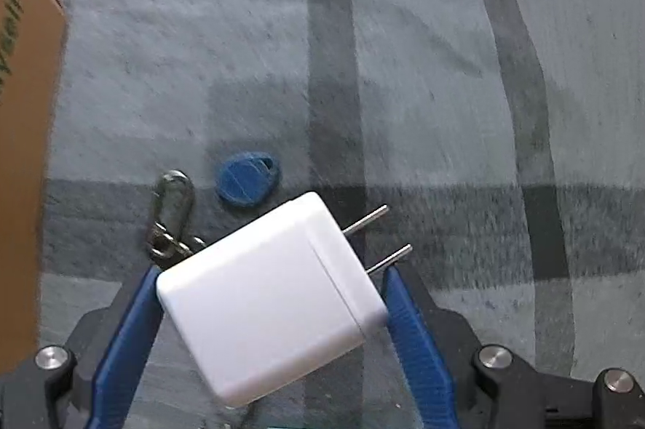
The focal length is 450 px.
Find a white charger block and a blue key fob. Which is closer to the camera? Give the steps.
White charger block: pixel (280, 297), depth ~ 10.7 cm
Blue key fob: pixel (247, 176), depth ~ 22.9 cm
Compare the depths: 10.7 < 22.9
Answer: white charger block
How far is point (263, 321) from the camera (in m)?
0.11
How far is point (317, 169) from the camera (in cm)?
22.9
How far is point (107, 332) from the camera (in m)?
0.09
